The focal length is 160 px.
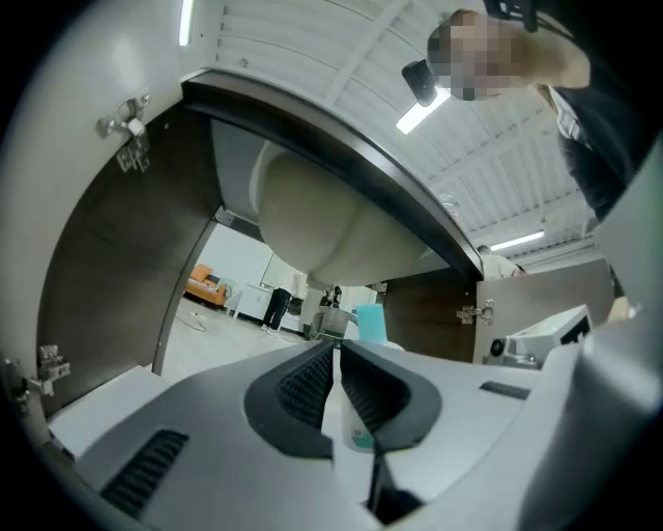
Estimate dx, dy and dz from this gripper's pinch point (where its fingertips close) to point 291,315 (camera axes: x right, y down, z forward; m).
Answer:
(-1.041, 1.188, 3.596)

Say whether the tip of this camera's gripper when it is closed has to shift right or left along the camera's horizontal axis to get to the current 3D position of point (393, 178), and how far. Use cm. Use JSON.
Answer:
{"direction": "right", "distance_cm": 7.8}

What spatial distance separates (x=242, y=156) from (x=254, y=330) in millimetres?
2755

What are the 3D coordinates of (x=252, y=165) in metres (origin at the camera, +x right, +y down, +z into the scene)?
(-0.181, -0.225, 0.292)

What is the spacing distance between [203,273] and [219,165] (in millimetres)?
3595

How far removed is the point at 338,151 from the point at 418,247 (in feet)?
0.972

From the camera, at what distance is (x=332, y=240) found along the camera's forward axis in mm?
294

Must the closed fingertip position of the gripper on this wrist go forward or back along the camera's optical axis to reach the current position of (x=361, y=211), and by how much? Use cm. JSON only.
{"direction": "forward", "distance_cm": 15.3}

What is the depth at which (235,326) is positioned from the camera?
2.148 m

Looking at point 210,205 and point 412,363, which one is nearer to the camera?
point 412,363

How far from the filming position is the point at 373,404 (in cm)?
7.0

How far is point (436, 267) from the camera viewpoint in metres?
0.485

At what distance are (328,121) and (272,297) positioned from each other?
3051 mm

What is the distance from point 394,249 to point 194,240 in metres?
0.537

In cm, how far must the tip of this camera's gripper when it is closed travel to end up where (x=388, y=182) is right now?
20.6

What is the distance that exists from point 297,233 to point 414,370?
29.1 cm

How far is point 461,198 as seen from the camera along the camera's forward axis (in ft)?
7.063

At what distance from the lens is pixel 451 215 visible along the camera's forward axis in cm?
28.6

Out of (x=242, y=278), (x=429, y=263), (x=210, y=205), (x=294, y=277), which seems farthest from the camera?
(x=294, y=277)

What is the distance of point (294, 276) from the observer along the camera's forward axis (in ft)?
13.106

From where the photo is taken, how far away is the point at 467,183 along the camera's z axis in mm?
1862

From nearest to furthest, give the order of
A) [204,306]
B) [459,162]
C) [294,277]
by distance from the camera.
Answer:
[459,162] → [204,306] → [294,277]

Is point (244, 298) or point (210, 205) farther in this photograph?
point (244, 298)

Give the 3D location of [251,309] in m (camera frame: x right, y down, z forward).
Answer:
(-1.679, 0.897, 2.925)

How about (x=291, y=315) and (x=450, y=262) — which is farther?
(x=291, y=315)

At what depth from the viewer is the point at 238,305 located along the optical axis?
2829 mm

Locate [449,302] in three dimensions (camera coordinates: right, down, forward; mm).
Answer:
(358, 113, 413)
